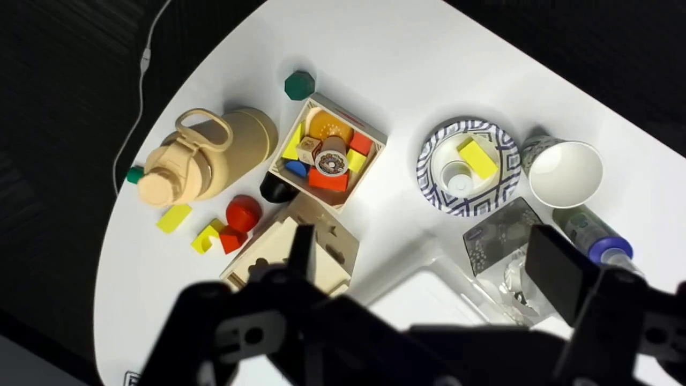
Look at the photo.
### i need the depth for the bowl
61 centimeters

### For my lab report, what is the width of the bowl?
15 centimeters

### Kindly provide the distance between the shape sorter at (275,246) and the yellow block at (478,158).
32 centimeters

